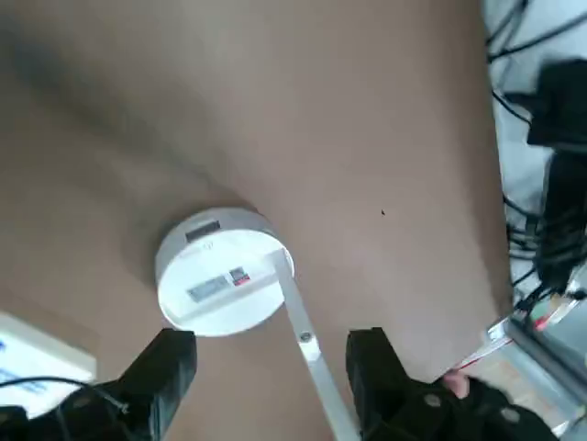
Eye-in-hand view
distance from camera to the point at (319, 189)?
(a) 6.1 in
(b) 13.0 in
(b) 13.0 in
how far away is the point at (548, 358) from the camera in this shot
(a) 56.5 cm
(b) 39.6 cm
(a) 56.5 cm
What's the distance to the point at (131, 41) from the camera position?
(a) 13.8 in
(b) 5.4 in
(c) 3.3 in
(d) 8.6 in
(d) 8.6 in
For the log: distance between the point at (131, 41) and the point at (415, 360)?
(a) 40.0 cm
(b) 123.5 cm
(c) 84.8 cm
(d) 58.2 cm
(d) 58.2 cm
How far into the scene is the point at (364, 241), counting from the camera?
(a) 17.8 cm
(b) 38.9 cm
(b) 38.9 cm
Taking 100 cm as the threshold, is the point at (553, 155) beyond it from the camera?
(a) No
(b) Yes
(a) No
